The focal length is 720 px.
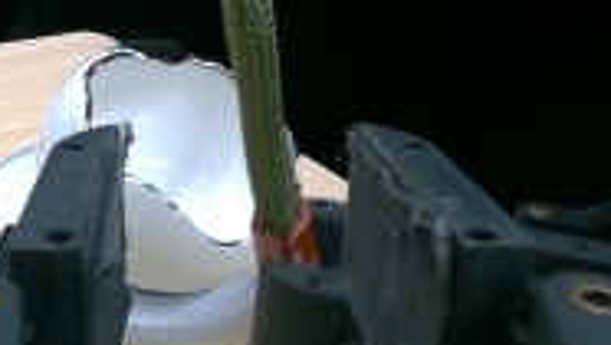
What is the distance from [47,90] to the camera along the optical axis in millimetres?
517

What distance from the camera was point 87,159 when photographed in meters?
0.09

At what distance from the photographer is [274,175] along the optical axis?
144 millimetres

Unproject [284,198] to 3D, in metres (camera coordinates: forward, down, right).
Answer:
(0.148, 0.005, -0.005)

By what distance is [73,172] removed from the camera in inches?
3.46

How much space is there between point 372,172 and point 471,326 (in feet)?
0.09

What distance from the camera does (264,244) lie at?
0.15 meters

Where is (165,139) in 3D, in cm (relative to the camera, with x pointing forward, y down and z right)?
(40.8, -1.9, -8.2)

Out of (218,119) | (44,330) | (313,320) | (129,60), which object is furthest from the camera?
(218,119)

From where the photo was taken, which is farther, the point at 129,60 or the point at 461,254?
the point at 129,60

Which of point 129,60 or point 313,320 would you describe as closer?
point 313,320

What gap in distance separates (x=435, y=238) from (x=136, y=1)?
51.36 inches

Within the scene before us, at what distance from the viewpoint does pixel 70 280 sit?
2.81 inches

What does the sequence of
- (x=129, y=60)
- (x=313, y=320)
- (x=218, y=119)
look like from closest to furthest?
1. (x=313, y=320)
2. (x=129, y=60)
3. (x=218, y=119)

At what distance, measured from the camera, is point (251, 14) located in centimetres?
12.4

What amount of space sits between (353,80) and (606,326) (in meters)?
1.08

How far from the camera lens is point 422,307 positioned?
8.3cm

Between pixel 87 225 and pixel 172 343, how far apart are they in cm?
28.4

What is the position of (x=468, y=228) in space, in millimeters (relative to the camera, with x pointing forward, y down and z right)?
(80, 6, 17)

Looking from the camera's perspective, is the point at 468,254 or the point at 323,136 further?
the point at 323,136

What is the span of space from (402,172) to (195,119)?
12.73 inches

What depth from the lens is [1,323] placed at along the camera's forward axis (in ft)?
0.21
